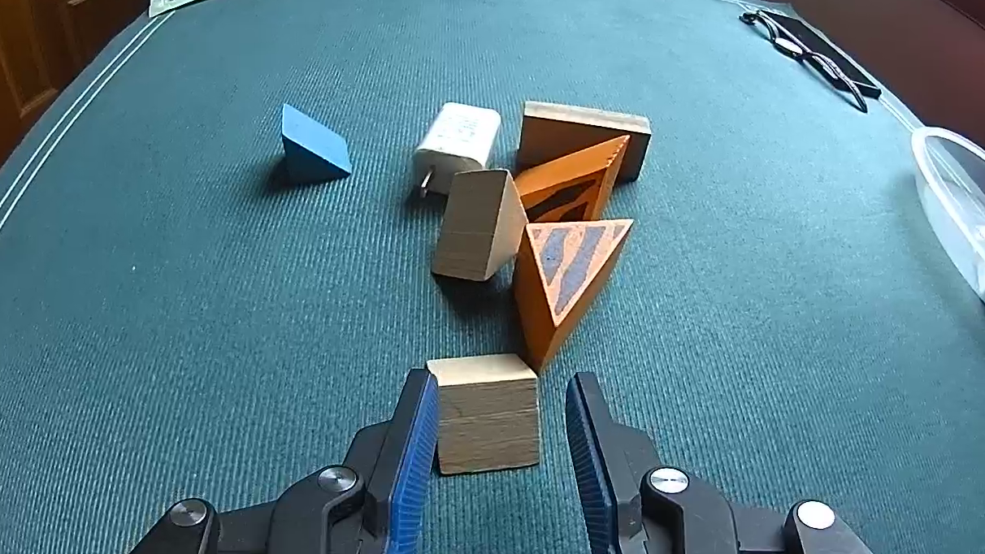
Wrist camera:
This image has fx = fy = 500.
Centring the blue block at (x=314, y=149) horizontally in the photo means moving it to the right.
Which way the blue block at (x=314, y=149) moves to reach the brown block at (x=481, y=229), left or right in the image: right.
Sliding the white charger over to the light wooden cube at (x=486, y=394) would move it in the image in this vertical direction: down.
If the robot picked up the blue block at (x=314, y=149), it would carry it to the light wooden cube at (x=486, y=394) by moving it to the right in the frame.
